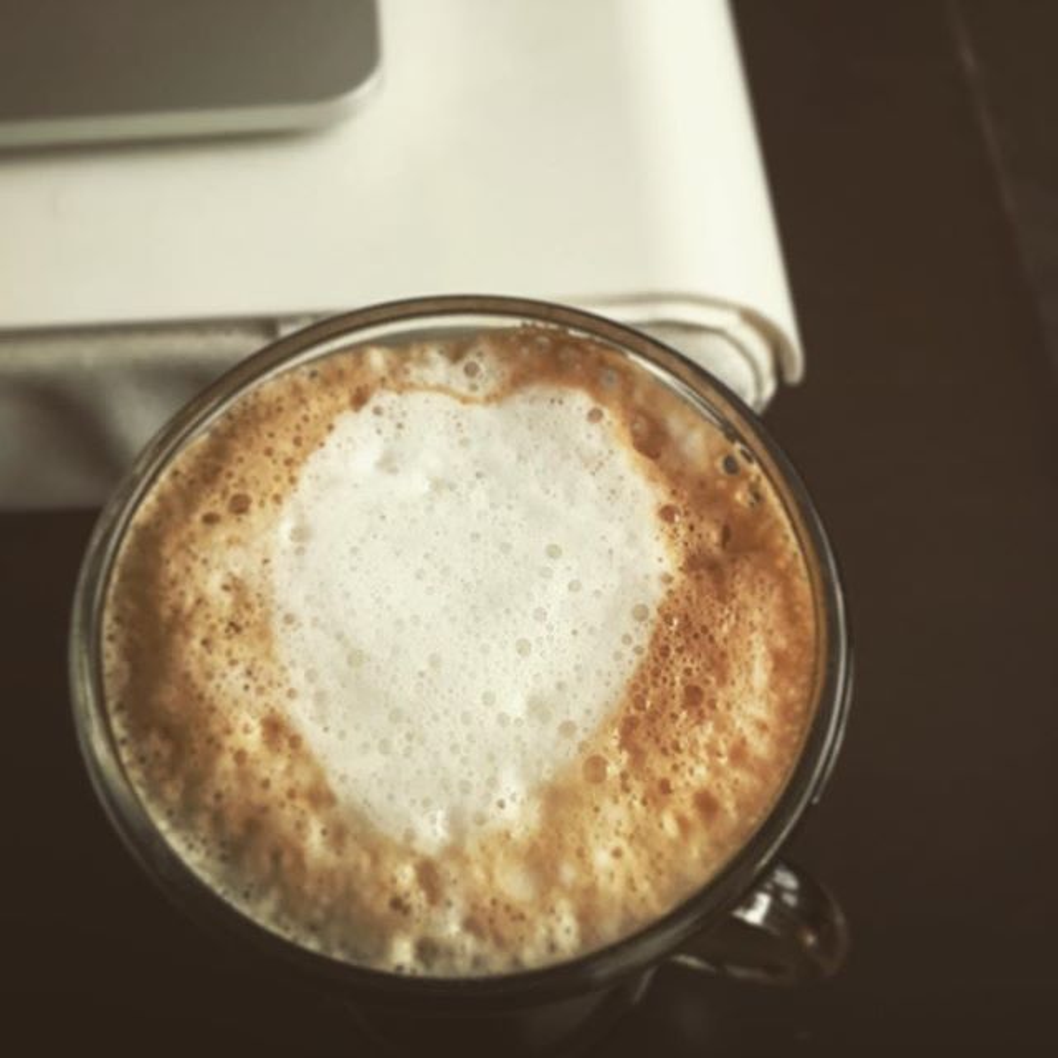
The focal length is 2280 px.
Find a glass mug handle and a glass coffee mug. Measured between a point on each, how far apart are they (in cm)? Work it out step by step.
Glass mug handle: at (774, 934), depth ≈ 27.5 cm
Glass coffee mug: at (619, 972), depth ≈ 23.8 cm
Offset in the image plane ≈ 2.0 cm
Depth offset = 27.5 - 23.8 = 3.7 cm
Distance = sqrt(offset in the image plane^2 + depth offset^2) = sqrt(2.0^2 + 3.7^2) = 4.2 cm
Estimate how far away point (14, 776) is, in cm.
30.9
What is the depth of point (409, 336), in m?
0.27
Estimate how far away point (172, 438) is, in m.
0.26
